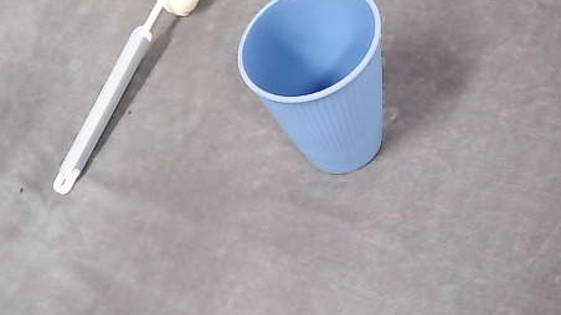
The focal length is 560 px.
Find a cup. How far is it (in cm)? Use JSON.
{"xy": [310, 48], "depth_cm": 37.0}
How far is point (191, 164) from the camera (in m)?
0.457
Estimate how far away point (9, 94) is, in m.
0.575
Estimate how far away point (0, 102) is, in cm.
57.5
